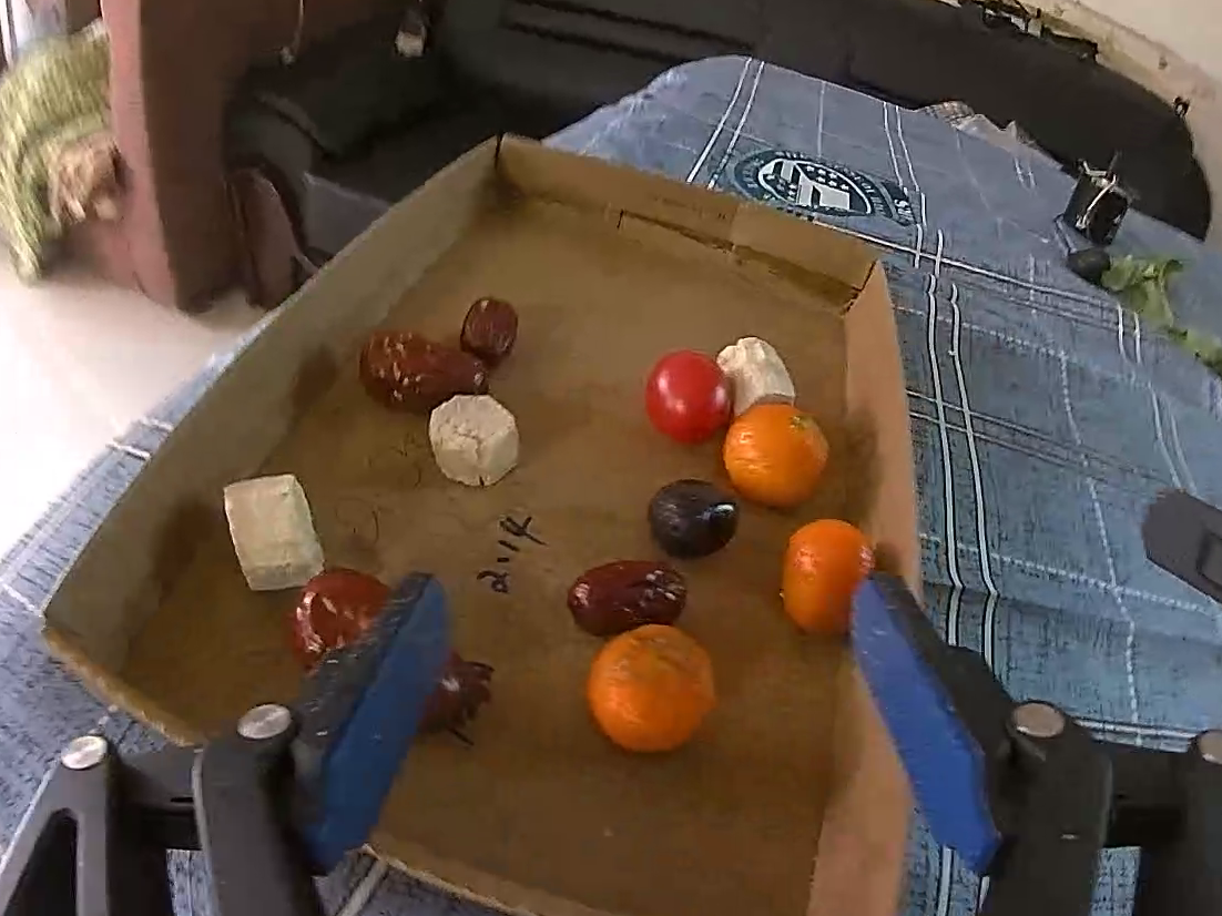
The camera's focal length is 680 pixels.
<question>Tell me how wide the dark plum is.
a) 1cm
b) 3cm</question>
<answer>b) 3cm</answer>
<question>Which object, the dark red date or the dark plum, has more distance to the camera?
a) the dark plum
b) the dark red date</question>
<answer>a) the dark plum</answer>
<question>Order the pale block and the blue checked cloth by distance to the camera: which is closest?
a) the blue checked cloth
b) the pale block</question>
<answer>b) the pale block</answer>
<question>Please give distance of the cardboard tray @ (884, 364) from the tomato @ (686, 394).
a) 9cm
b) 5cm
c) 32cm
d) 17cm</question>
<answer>a) 9cm</answer>
